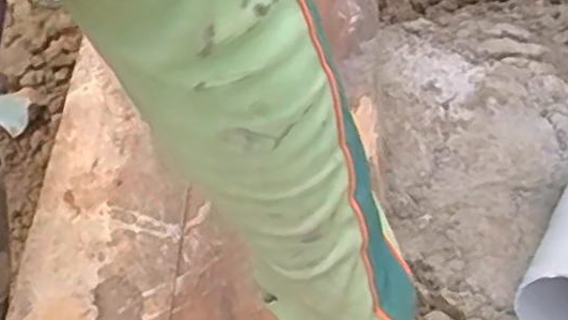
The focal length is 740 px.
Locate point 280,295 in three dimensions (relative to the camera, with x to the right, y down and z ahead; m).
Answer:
(-0.002, 0.078, 0.425)

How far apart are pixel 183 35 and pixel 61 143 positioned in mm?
597

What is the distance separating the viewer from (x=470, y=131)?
2.470 feet

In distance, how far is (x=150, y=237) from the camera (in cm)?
72.8

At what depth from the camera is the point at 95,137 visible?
32.69 inches

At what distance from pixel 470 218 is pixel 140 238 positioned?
321mm

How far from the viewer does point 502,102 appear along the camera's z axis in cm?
75.9

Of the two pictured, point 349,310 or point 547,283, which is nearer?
point 349,310

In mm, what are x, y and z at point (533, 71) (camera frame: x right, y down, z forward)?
(273, -97, 798)

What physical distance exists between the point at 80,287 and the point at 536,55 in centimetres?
54.7

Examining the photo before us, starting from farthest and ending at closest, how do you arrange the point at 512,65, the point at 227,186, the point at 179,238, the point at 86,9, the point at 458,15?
the point at 458,15, the point at 512,65, the point at 179,238, the point at 227,186, the point at 86,9

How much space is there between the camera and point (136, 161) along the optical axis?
79.1 cm

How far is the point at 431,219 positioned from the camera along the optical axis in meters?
0.711

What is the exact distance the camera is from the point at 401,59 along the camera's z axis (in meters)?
0.818

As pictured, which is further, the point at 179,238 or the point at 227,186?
the point at 179,238

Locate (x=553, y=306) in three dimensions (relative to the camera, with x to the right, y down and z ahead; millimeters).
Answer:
(211, 115, 573)

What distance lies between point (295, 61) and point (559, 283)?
348mm

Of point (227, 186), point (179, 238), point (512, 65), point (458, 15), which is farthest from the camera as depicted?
point (458, 15)

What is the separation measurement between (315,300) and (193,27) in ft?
0.602

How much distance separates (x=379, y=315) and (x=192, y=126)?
17.0 cm

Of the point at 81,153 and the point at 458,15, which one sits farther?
the point at 458,15

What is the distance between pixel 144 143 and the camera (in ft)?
2.616

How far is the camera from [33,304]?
73.2 centimetres
